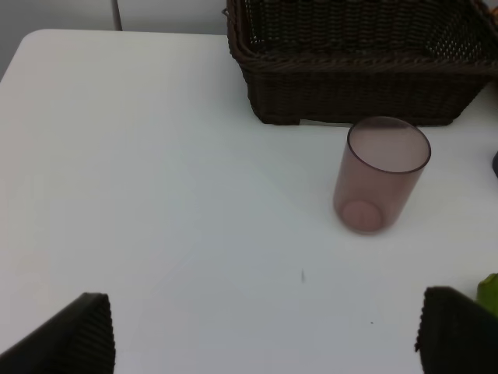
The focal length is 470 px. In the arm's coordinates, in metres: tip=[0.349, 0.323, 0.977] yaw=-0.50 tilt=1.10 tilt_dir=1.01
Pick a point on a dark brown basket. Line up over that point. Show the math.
Dark brown basket: at (348, 61)
Going straight down, the gripper lands: below the image
Gap right in the image ~ 0.110 m
Gap up in the image ~ 0.332 m
Image right, in the arm's axes = (cos(yaw), sin(yaw)) = (cos(-0.50), sin(-0.50)) = (0.878, -0.479)
Image up, in the arm's axes = (-sin(yaw), cos(yaw)) = (0.479, 0.878)
Move = gap right * image right + gap up * image up = 0.110 * (0.878, -0.479) + 0.332 * (0.479, 0.878) = (0.256, 0.239) m
Goal = tip + move = (0.349, 0.323) + (0.256, 0.239) = (0.605, 0.562) m
Length of the move = sqrt(0.256**2 + 0.239**2) = 0.350 m
Already lined up (within 0.02 m)? 0.350 >= 0.02, so no
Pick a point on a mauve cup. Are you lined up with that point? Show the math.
Mauve cup: at (386, 156)
Going straight down, the gripper lands: below the image
Gap right in the image ~ 0.140 m
Gap up in the image ~ 0.238 m
Image right, in the arm's axes = (cos(yaw), sin(yaw)) = (cos(-0.50), sin(-0.50)) = (0.878, -0.479)
Image up, in the arm's axes = (-sin(yaw), cos(yaw)) = (0.479, 0.878)
Move = gap right * image right + gap up * image up = 0.140 * (0.878, -0.479) + 0.238 * (0.479, 0.878) = (0.237, 0.142) m
Goal = tip + move = (0.349, 0.323) + (0.237, 0.142) = (0.586, 0.465) m
Length of the move = sqrt(0.237**2 + 0.142**2) = 0.276 m
Lined up (within 0.02 m)? 0.276 >= 0.02, so no
